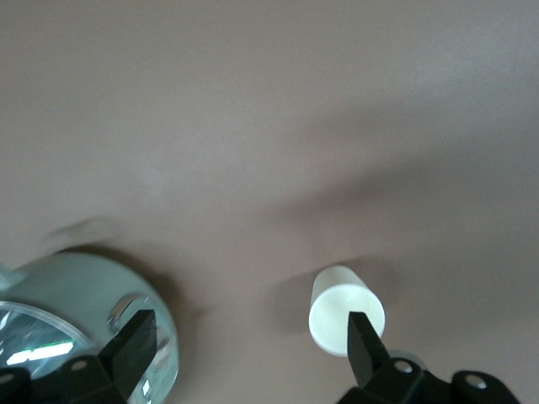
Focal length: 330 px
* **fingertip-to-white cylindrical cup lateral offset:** 7.9 cm to the right
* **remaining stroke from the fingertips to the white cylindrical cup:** 15.9 cm
